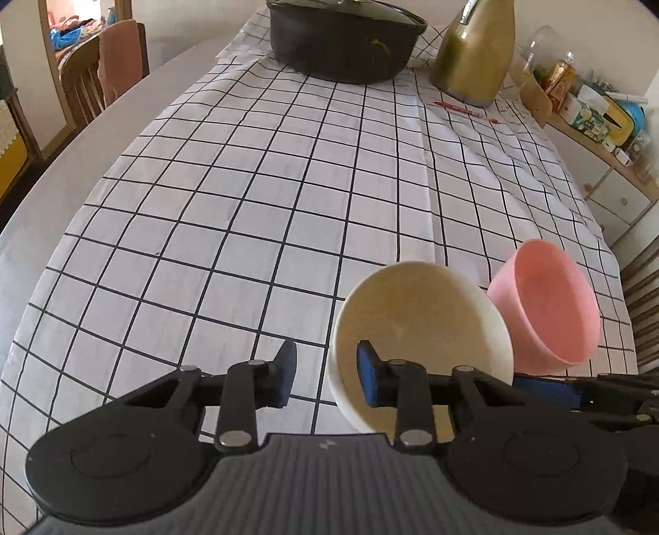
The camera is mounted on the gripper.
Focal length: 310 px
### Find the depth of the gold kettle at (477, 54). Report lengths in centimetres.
~39.1 centimeters

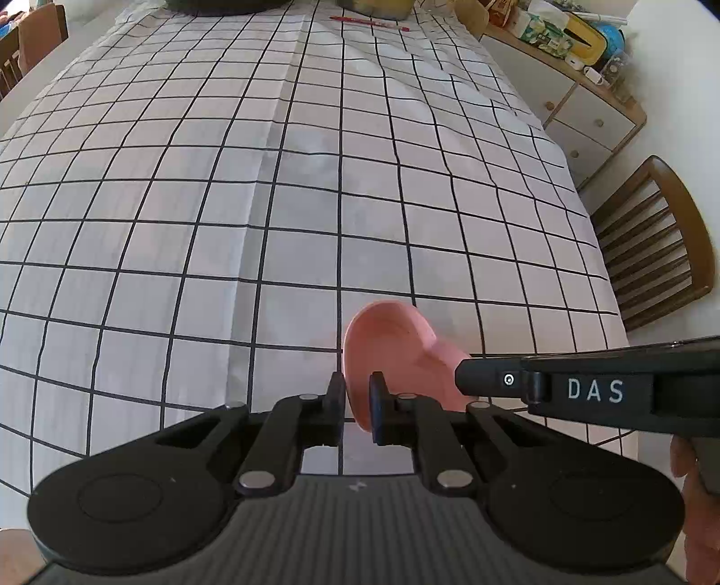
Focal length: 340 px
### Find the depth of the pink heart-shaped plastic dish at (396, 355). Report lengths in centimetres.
~16.8 centimeters

